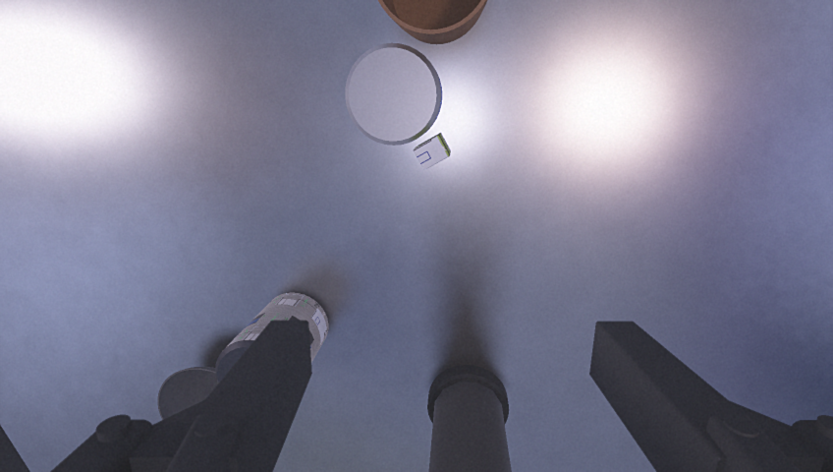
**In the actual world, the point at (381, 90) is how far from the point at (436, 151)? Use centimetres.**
7

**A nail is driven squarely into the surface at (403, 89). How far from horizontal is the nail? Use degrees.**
90

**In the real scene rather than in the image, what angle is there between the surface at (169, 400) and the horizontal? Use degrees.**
58

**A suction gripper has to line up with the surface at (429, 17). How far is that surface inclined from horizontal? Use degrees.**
0

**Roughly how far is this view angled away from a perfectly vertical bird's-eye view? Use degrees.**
18

